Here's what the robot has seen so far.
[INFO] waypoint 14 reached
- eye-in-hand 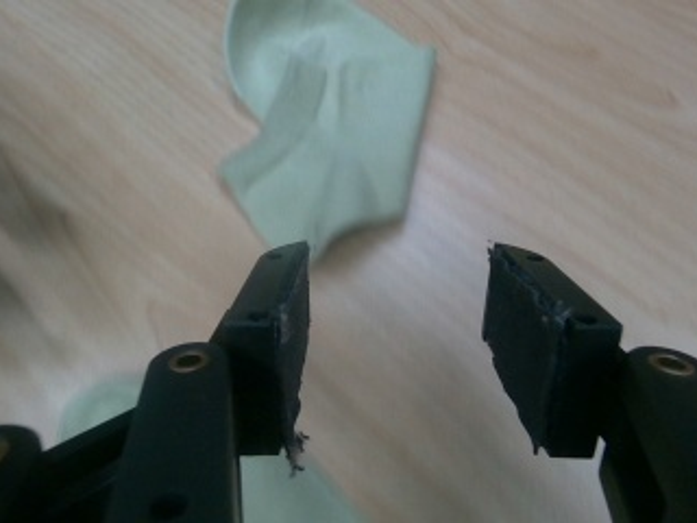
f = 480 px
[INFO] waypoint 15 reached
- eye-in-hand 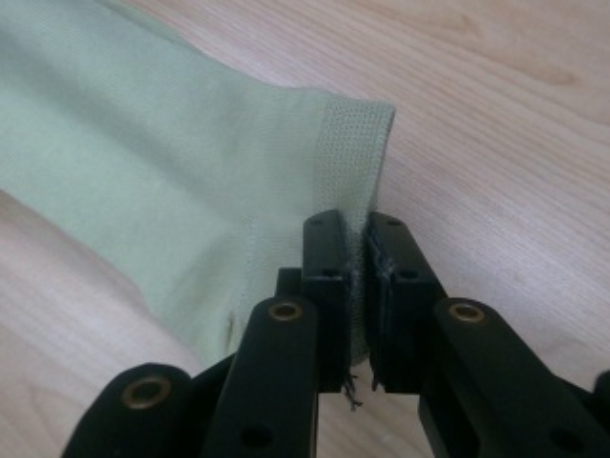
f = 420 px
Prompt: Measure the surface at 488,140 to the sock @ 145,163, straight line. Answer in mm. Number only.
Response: 137

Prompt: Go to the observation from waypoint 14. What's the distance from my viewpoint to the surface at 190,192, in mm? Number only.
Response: 200

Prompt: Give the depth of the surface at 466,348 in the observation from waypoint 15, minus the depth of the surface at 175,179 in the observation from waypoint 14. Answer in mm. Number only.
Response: -139

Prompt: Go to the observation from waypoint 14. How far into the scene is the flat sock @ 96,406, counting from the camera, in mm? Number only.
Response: 167

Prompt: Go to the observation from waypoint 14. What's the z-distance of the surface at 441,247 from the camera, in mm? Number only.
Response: 188

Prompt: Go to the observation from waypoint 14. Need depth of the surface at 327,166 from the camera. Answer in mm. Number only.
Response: 196

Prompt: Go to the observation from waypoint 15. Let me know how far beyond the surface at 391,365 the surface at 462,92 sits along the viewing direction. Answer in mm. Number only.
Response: 93

